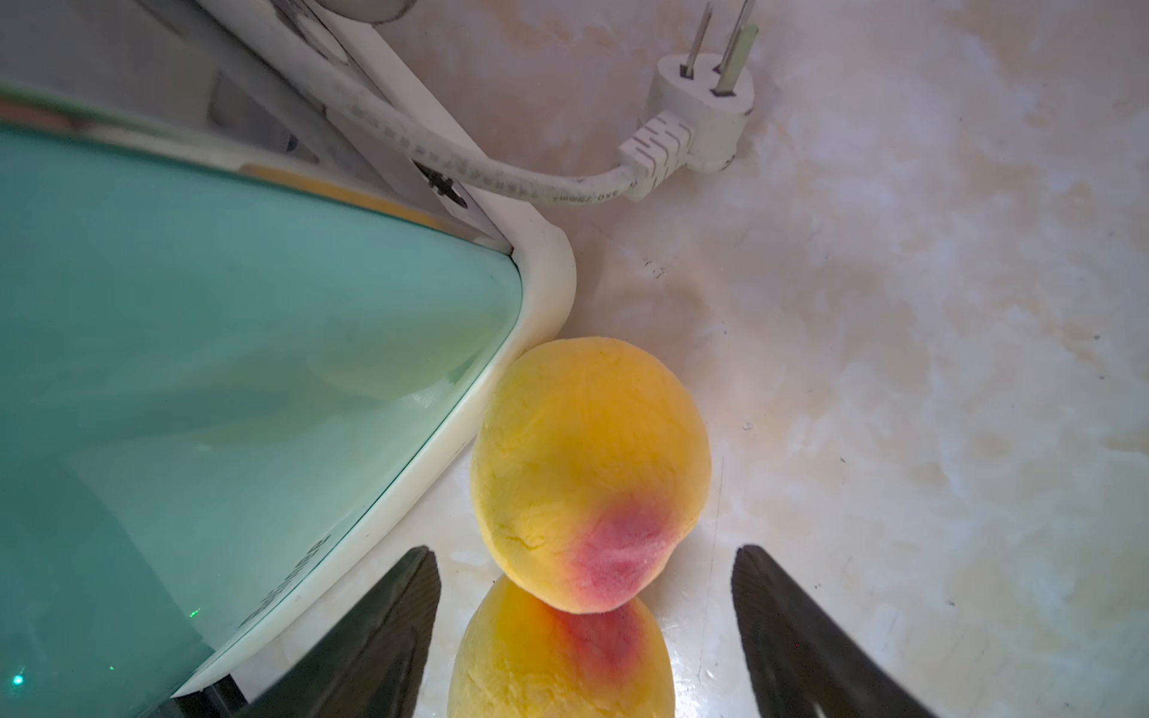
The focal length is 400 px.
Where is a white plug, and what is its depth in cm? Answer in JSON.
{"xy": [700, 100], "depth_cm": 12.2}
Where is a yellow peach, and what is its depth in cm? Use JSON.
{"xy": [544, 662], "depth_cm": 11.9}
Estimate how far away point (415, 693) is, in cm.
9.1
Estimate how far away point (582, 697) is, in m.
0.116
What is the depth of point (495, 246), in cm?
12.4
